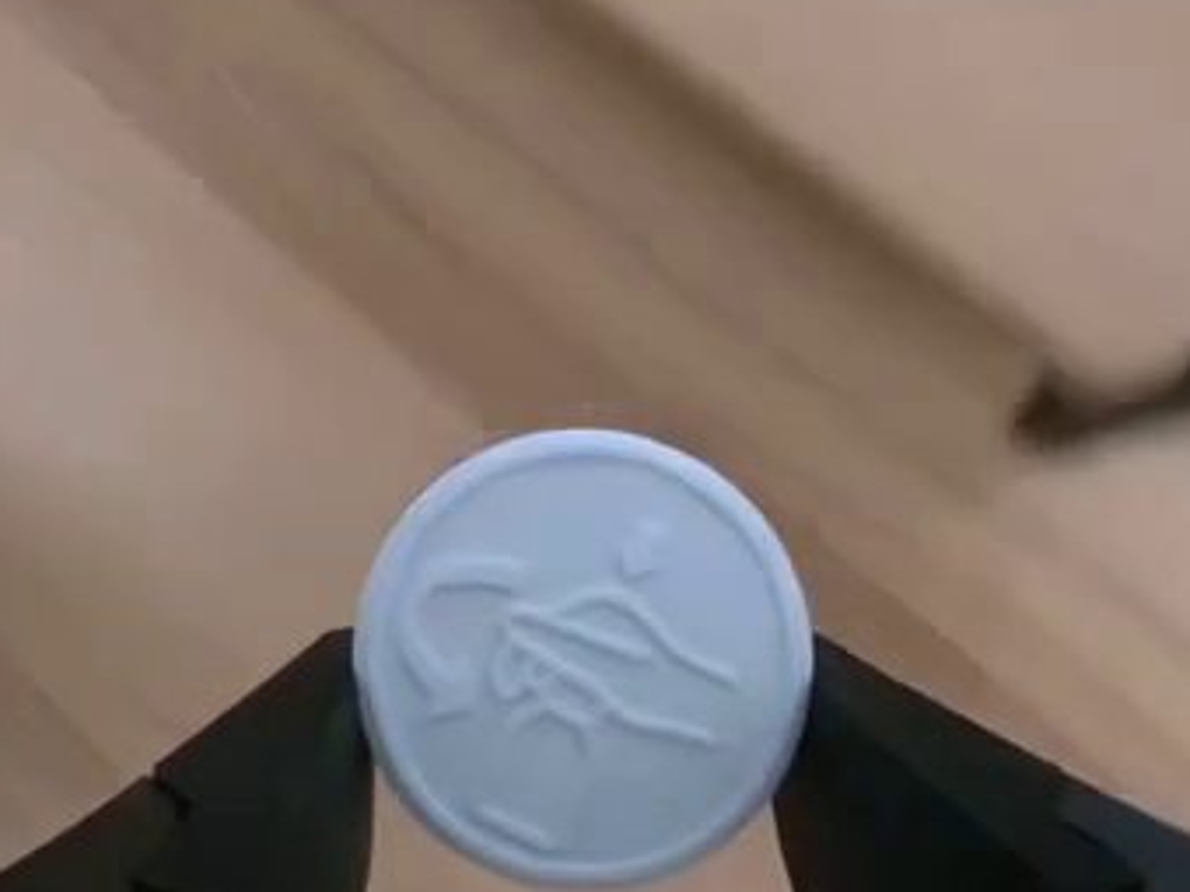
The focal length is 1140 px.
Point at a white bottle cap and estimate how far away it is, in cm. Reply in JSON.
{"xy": [579, 652], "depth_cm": 9.4}
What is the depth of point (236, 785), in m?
0.073
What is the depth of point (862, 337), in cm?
23.8
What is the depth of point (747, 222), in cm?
24.4
